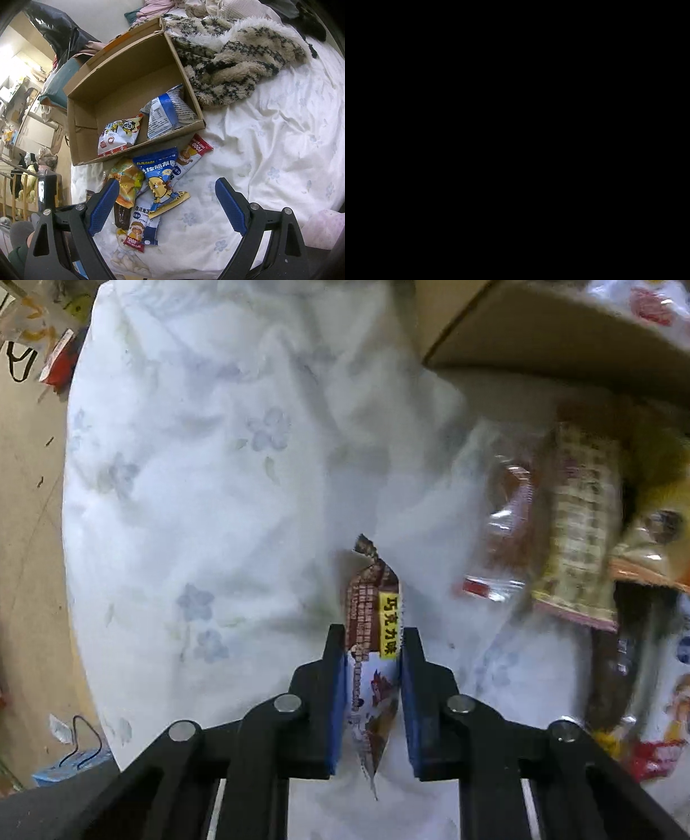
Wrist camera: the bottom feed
1. What is the direct line distance between the brown chocolate snack packet at 372,617 and point 495,476 in centimeters? Round it.
7
2. Could you estimate how far the white floral bedsheet at 212,470 is from the camera in centimeters? Round it.
13
3. Could you estimate how far the cardboard box at 584,341 is from the camera in centimeters? Round it.
7
4. So how far away from us is the brown chocolate snack packet at 372,617 in this picture in centimeters? Round it.
11
5. What's the camera depth reading for point 333,698 in centimeters? Round it.
8
6. How far back from the lens is point 469,759 in centimeters? Round it.
6
7. What's the camera depth reading for point 545,360 in centimeters? Round it.
10
8. How far away from the viewer does point 120,523 sit in centimeters? Round it.
14
